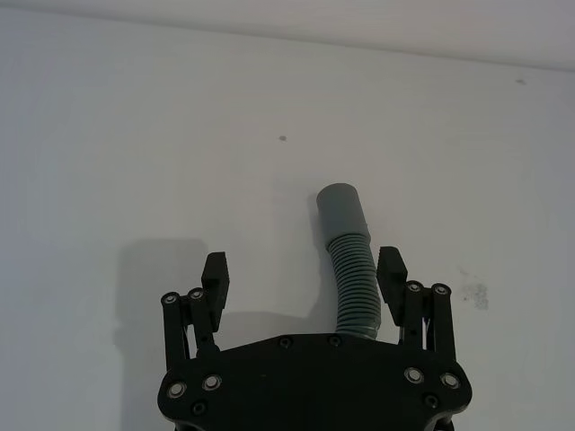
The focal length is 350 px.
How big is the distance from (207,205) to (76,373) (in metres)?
0.120

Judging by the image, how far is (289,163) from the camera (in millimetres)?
271

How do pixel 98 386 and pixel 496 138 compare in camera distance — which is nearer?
pixel 98 386

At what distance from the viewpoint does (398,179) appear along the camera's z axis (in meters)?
0.274

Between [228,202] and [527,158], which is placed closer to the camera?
[228,202]

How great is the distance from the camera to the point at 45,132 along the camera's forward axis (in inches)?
10.33

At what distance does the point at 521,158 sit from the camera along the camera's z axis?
0.305 metres

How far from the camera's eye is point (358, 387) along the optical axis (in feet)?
0.330

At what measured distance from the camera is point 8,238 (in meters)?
0.210

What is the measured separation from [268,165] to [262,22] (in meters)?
0.179

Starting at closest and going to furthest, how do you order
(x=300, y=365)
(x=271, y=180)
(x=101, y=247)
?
1. (x=300, y=365)
2. (x=101, y=247)
3. (x=271, y=180)

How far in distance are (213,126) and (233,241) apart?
10.8 cm

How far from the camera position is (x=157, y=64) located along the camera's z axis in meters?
0.322

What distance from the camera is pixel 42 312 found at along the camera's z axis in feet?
0.616

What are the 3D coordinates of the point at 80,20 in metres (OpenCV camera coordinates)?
(-0.211, -0.198, 0.354)

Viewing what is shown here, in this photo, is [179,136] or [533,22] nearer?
[179,136]

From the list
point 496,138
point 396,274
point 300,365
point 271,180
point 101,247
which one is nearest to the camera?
point 300,365

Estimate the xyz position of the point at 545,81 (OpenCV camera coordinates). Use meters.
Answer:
(0.278, -0.145, 0.379)

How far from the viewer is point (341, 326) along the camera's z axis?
0.577 feet

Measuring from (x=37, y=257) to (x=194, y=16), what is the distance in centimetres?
27.6

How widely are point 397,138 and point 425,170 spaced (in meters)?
0.038

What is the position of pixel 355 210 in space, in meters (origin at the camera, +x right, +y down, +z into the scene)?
(0.041, -0.003, 0.218)

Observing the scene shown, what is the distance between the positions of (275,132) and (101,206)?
0.459 feet
